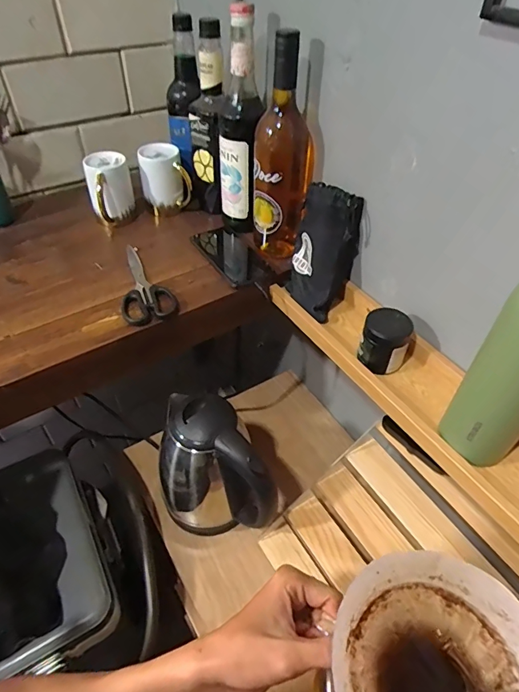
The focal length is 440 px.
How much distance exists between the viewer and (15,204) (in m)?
0.789

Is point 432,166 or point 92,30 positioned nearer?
point 432,166

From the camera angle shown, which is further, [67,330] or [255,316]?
[255,316]

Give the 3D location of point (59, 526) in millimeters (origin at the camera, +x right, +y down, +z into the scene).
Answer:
(-305, 275, 662)

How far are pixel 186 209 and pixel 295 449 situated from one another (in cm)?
48.6

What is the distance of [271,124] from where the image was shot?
22.32 inches

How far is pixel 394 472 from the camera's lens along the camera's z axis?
0.643 meters

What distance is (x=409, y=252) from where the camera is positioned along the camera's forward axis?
61.7 cm

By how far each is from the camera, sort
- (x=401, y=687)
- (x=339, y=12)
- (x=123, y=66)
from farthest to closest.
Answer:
1. (x=123, y=66)
2. (x=339, y=12)
3. (x=401, y=687)

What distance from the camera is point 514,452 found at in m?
0.499

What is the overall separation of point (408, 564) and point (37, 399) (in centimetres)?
48.0

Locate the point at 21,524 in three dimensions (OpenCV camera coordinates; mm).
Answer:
(-305, 229, 559)

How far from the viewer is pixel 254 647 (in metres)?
0.304

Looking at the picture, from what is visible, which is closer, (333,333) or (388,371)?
(388,371)

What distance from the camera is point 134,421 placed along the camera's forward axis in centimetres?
136.9

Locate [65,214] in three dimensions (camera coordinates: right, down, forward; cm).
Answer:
(-33.4, -22.8, 75.3)

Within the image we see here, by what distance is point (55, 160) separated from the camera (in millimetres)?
775

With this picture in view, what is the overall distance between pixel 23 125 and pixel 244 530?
745 mm

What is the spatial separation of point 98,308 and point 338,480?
17.10 inches

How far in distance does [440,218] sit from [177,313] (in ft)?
1.256

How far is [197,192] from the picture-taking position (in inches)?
30.00

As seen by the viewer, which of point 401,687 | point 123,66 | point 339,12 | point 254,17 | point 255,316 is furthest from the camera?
point 255,316

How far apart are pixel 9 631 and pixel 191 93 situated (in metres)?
0.777
